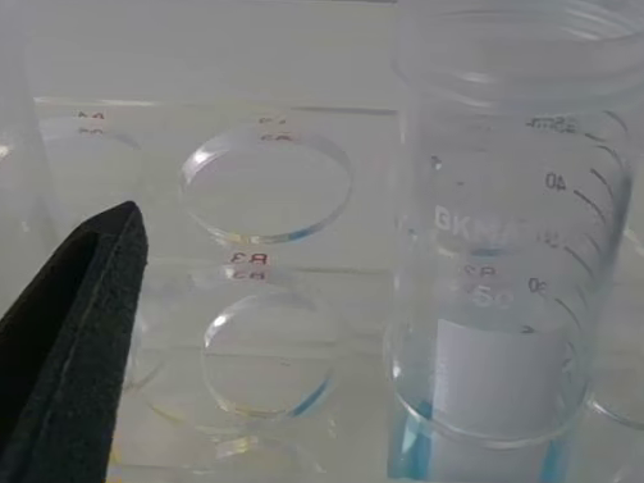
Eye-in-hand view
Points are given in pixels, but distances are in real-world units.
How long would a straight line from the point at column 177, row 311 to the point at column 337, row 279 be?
approx 4.4 cm

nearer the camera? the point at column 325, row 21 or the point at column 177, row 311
That would be the point at column 177, row 311.

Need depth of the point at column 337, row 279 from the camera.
About 22.8 cm.

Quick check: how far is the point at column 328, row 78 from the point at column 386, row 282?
Roughly 9.8 cm in a straight line.

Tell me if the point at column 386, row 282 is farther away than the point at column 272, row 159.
No

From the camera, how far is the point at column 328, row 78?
Depth: 29.6 cm.

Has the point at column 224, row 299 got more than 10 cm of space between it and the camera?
Yes

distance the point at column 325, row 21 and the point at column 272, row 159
~8.3 cm

